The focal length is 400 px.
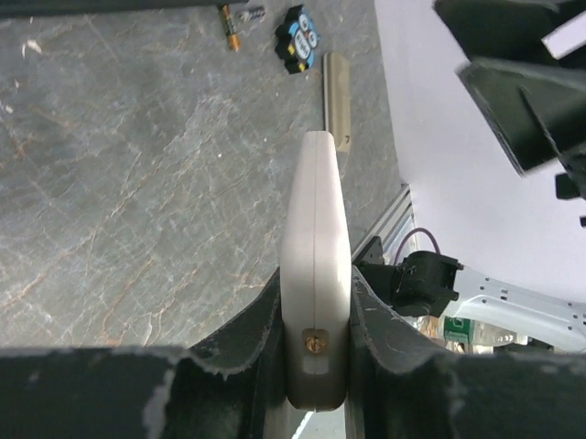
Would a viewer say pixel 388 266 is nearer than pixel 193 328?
No

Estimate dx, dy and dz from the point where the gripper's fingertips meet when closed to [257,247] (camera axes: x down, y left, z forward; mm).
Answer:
(10, 45, 273)

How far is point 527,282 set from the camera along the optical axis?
0.793 metres

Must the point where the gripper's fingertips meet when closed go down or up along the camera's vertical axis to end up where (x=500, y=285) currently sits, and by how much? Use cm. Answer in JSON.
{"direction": "down", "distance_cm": 6.9}

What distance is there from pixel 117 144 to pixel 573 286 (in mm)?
847

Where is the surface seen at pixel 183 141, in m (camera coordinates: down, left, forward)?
(-0.066, 0.091, 0.339)

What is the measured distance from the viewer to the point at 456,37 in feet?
0.928

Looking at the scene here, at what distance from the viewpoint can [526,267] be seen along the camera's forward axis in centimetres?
78.1

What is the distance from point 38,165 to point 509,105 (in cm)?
28.0

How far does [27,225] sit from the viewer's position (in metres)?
0.244

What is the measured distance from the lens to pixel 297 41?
17.49 inches

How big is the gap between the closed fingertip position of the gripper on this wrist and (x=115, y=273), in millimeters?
196

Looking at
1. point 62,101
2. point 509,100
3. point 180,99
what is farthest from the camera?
point 180,99

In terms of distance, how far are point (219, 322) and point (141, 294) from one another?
0.300 feet

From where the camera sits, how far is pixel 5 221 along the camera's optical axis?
23.5 centimetres

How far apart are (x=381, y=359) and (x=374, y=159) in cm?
65.1

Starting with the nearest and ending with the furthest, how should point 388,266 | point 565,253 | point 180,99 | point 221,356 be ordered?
point 221,356 → point 180,99 → point 388,266 → point 565,253

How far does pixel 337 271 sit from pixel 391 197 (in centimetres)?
69.0

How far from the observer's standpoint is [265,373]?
0.079 m

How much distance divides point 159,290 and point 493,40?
1.046 ft

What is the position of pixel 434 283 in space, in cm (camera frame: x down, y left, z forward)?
(8.6, -19.0, 51.6)

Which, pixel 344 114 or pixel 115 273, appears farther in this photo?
pixel 344 114

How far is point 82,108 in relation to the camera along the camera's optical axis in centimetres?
26.9

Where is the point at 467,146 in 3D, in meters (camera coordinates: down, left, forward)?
(-0.140, -0.335, 0.734)

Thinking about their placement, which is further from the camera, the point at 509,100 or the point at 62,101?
the point at 62,101

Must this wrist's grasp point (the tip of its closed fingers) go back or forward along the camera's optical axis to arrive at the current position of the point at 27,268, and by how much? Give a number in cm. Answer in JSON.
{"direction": "forward", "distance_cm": 9.6}

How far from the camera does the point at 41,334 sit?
0.252 m
